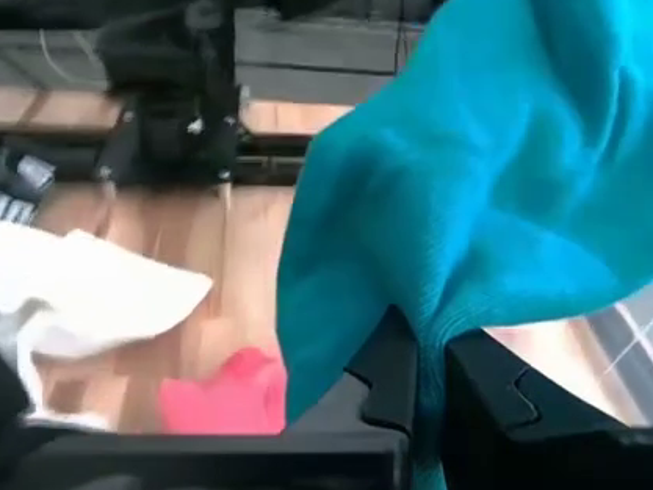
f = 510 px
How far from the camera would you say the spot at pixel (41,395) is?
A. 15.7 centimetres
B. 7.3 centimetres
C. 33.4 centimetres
C. 33.4 centimetres
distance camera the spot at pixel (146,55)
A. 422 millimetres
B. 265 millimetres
A. 422 millimetres
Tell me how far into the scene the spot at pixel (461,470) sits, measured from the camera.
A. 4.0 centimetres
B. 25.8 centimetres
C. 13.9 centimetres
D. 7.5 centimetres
D. 7.5 centimetres
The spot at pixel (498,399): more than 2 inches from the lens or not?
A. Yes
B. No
A. Yes
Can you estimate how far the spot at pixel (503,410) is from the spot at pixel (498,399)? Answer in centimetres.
0.3 centimetres.
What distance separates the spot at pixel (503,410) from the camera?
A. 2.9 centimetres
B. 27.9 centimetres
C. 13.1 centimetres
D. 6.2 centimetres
D. 6.2 centimetres
